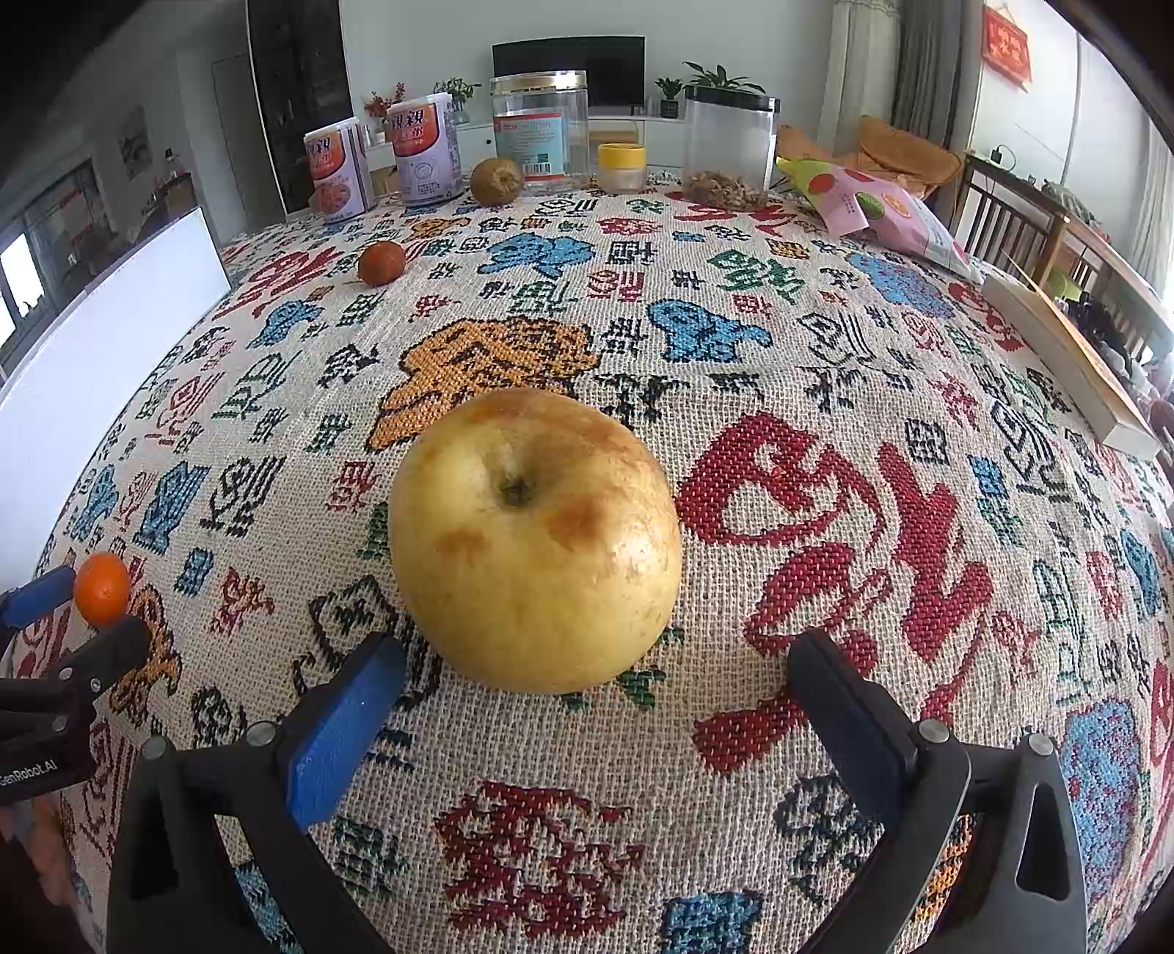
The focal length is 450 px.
The distance of the yellow apple near (536, 534) from the small yellow-lidded jar near (621, 160) is about 40 cm.
A gripper closing on the yellow apple needs an opening of about 6 cm.
Looking through the camera, the yellow apple is about 8 cm away.
